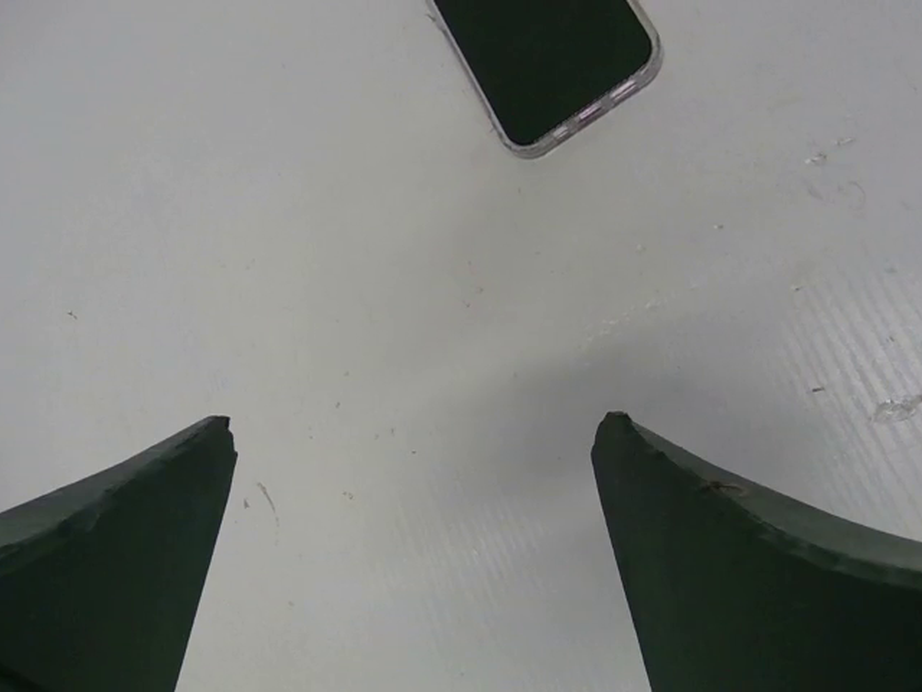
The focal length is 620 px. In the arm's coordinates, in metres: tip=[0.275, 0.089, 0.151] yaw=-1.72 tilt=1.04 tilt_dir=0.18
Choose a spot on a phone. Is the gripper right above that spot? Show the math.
Phone: at (561, 56)
Spot straight below the gripper: (577, 412)
Error right in the picture ≈ -0.002 m
Error up in the picture ≈ 0.159 m
Picture right, in the arm's axes = (cos(yaw), sin(yaw)) = (cos(-1.72), sin(-1.72)) = (-0.149, -0.989)
Picture up, in the arm's axes = (-sin(yaw), cos(yaw)) = (0.989, -0.149)
Move = error right × picture right + error up × picture up = -0.002 × (-0.149, -0.989) + 0.159 × (0.989, -0.149) = (0.158, -0.022) m
Goal = tip + move = (0.275, 0.089) + (0.158, -0.022) = (0.433, 0.067) m
Distance to move = √(0.158² + (-0.022)²) = 0.160 m
Lined up (within 0.02 m)? 0.160 ≥ 0.02, so no
